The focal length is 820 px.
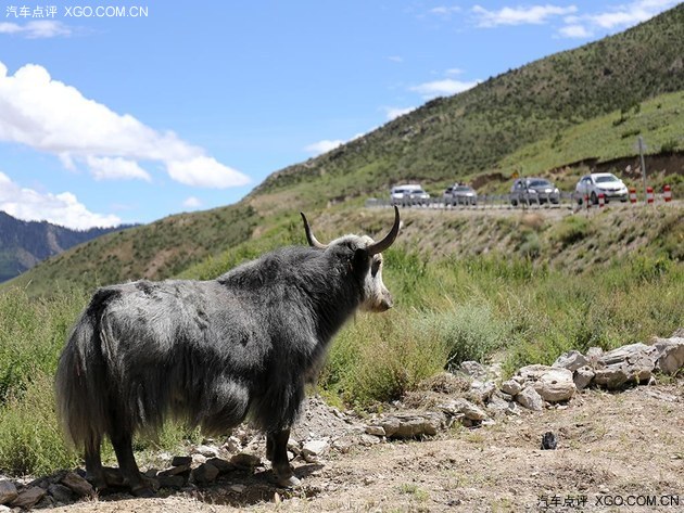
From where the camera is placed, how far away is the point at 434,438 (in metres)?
9.32

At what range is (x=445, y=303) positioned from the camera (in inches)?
607

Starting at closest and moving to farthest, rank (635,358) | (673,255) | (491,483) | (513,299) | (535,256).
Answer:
1. (491,483)
2. (635,358)
3. (513,299)
4. (673,255)
5. (535,256)

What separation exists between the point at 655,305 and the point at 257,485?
841 centimetres

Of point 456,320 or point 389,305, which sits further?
point 456,320

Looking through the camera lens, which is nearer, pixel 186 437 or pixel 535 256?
pixel 186 437

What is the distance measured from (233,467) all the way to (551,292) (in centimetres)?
1051

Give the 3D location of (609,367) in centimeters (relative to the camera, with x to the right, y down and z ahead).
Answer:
(354, 147, 1084)

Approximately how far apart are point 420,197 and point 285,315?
164 ft

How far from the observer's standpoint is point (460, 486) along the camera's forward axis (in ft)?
23.7

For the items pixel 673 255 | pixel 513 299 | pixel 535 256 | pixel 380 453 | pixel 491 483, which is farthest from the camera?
pixel 535 256

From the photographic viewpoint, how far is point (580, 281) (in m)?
18.8

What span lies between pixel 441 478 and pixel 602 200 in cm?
2961

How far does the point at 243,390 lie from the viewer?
7.75 meters

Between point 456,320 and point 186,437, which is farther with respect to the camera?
point 456,320

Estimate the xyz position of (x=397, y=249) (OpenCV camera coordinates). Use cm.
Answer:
(165, -19, 2411)

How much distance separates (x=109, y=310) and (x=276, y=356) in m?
1.69

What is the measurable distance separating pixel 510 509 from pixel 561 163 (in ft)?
197

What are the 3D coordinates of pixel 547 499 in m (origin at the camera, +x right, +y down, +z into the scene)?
(1.69, 2.00, 6.73)

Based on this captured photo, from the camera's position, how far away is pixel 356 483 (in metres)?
7.79

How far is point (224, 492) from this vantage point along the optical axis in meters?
7.71

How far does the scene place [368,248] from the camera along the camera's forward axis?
29.1 feet

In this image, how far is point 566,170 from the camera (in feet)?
200
